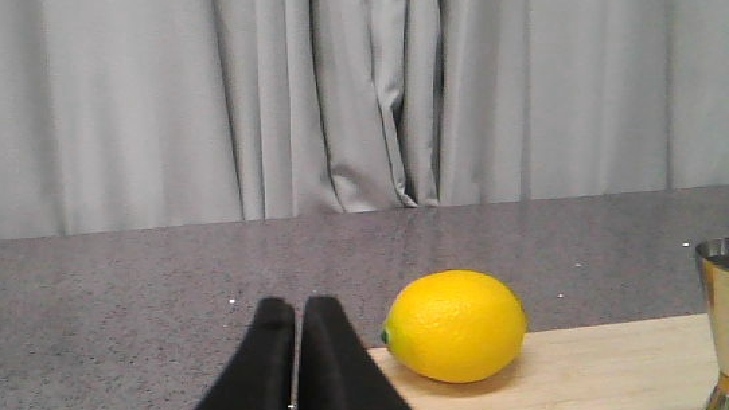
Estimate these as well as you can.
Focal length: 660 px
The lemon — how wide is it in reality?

7.8 cm.

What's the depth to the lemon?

38.1 cm.

